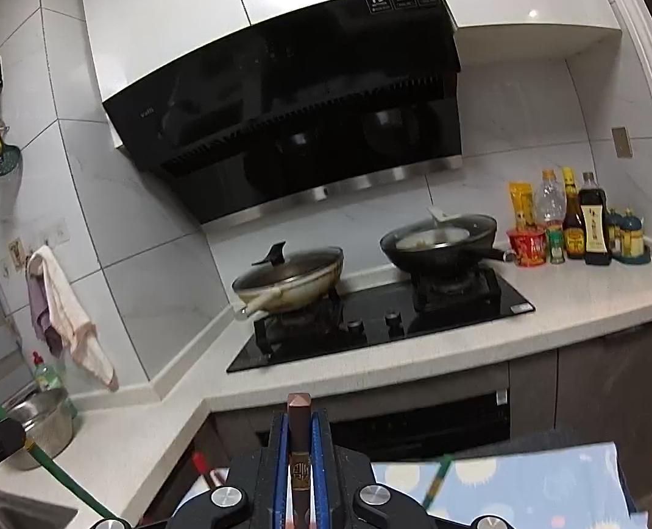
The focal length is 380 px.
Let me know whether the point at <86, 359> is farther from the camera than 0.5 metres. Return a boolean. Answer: true
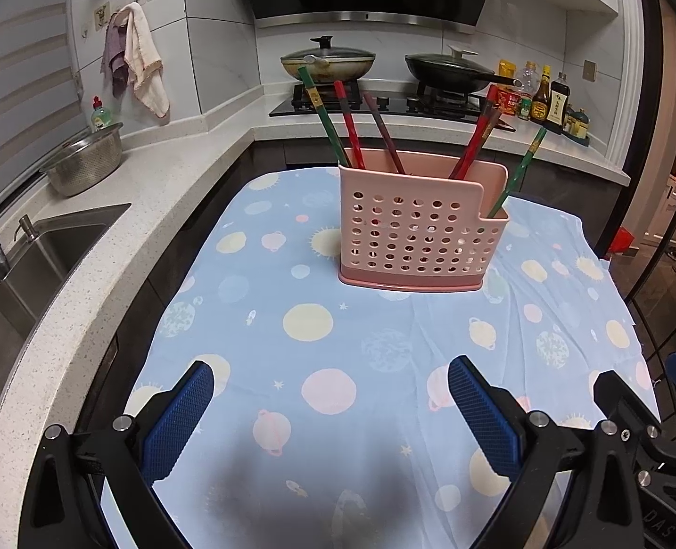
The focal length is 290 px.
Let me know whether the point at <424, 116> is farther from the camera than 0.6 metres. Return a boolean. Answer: true
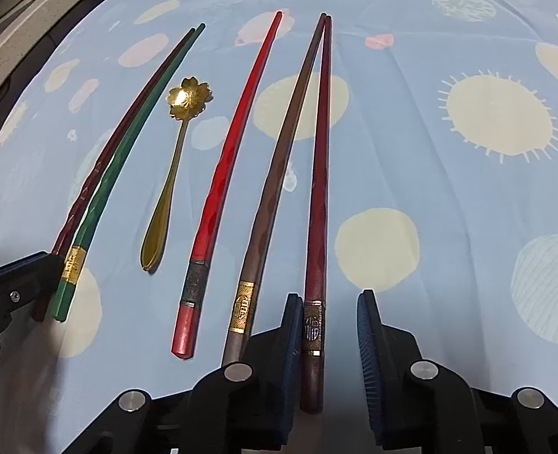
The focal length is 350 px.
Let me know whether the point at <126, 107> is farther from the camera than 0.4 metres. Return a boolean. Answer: false
